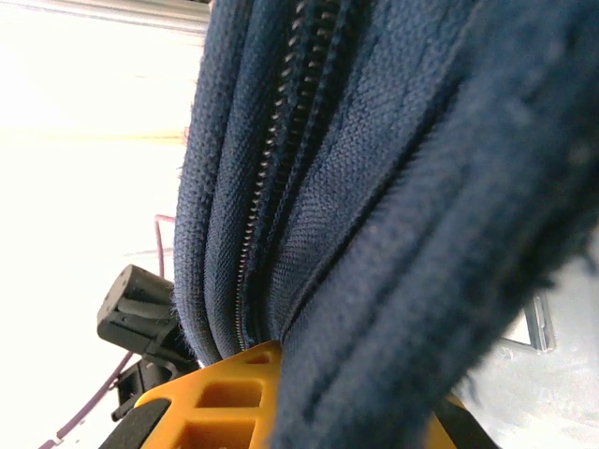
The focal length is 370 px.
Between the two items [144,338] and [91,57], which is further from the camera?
[91,57]

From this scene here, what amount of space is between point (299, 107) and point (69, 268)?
733mm

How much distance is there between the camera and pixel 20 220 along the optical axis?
620 mm

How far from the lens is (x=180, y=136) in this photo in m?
0.740

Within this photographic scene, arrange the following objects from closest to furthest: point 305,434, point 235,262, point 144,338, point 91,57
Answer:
1. point 305,434
2. point 235,262
3. point 144,338
4. point 91,57

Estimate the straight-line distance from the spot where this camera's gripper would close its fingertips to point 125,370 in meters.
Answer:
0.291

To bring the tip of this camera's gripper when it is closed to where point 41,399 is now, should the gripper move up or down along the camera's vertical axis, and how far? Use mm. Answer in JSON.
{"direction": "down", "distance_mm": 276}

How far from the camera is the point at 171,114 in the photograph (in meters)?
0.731

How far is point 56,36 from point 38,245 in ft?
1.210

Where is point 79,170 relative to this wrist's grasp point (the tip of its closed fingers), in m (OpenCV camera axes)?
(-0.404, -0.132, 0.565)

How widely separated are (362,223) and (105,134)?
2.433ft

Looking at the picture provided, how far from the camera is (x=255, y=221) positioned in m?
0.073

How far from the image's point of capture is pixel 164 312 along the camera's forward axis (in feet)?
1.044

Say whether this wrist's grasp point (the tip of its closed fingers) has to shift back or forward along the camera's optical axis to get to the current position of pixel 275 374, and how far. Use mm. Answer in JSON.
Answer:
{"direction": "back", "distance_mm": 23}

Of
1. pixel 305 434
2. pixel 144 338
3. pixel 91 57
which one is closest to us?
pixel 305 434

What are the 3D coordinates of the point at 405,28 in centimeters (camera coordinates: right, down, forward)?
(1.5, -2.8, 5.2)

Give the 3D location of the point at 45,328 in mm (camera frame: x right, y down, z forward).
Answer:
(-452, 186, 640)

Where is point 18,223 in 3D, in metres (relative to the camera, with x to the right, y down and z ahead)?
(-0.484, -0.001, 0.619)

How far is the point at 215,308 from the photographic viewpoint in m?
0.084

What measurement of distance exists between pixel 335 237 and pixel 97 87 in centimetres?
75.8

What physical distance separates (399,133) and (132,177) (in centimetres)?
73.4

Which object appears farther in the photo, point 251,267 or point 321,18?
point 251,267

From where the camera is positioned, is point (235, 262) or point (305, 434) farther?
point (235, 262)

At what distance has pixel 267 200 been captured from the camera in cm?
7.1

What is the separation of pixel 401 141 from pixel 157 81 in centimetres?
77.4

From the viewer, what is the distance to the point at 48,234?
0.639 metres

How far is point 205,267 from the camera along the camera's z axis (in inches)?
3.17
